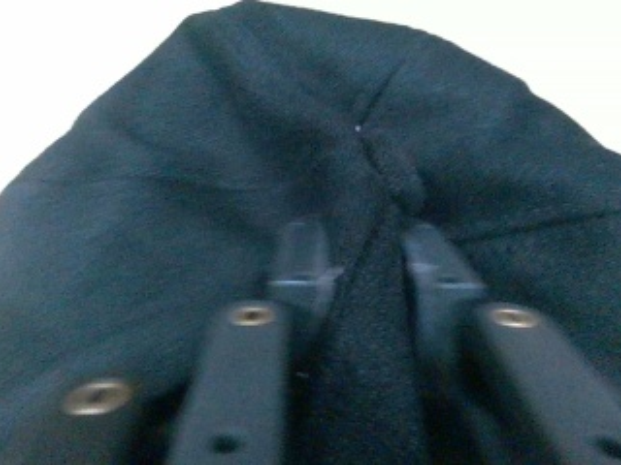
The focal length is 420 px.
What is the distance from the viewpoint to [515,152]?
114 mm

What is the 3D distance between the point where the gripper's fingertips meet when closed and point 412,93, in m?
0.06

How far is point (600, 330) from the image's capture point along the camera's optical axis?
0.09 meters

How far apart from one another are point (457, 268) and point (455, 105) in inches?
2.65

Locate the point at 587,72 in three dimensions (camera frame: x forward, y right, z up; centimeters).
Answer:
(19.8, 13.2, 7.7)

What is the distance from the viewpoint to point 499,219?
4.15 inches

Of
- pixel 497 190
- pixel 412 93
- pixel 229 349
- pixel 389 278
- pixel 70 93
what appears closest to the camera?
pixel 229 349

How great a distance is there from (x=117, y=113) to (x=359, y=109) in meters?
0.09

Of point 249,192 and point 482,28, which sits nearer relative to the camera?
point 249,192

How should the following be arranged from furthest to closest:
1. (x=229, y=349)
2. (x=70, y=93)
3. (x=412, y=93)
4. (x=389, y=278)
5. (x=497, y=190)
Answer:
(x=70, y=93) → (x=412, y=93) → (x=497, y=190) → (x=389, y=278) → (x=229, y=349)

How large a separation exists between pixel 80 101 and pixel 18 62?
0.04 m

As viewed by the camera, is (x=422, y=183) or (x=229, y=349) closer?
(x=229, y=349)

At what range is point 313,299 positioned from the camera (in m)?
0.08

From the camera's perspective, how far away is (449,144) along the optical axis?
12.1 centimetres

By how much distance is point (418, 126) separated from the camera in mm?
129

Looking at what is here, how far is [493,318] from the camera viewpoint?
0.07 meters

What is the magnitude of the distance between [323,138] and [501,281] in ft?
0.21

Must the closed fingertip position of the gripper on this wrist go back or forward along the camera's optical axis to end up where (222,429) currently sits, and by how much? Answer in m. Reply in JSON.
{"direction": "back", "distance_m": 0.063}

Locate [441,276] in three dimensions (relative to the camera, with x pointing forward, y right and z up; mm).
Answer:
(80, 25, -8)

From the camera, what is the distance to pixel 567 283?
0.304 feet

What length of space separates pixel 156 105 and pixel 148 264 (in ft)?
0.24

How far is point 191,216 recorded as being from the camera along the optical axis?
121 mm

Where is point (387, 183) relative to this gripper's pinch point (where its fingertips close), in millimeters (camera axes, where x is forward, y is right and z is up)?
(1, 10, 20)

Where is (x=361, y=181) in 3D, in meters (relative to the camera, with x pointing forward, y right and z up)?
(0.111, 0.014, 0.014)

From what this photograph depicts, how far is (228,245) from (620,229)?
9.5 centimetres

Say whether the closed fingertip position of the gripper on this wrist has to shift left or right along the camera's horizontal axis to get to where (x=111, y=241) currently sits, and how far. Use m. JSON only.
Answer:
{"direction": "left", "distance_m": 0.062}
